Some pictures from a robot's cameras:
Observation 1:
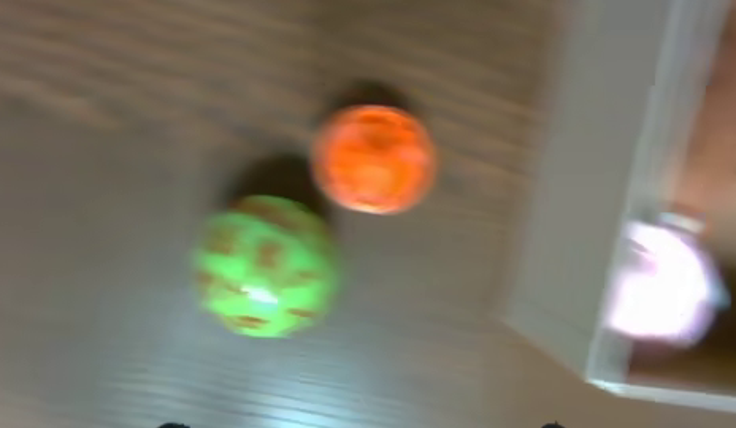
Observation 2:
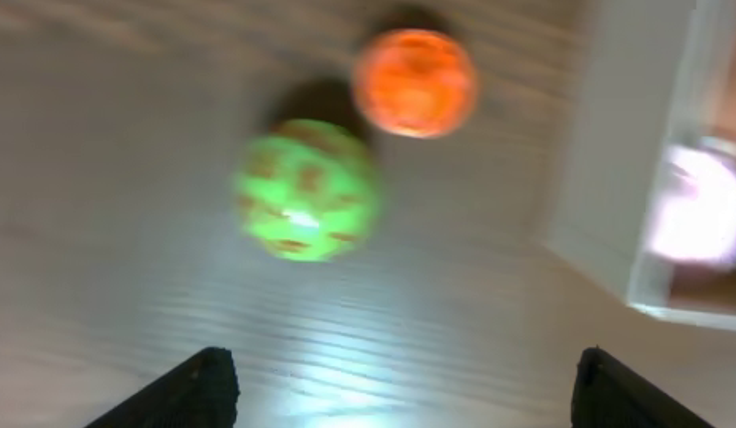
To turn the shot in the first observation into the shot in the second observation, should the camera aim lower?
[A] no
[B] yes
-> [B]
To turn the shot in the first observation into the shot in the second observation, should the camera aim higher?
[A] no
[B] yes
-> [A]
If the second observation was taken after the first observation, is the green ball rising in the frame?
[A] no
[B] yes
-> [B]
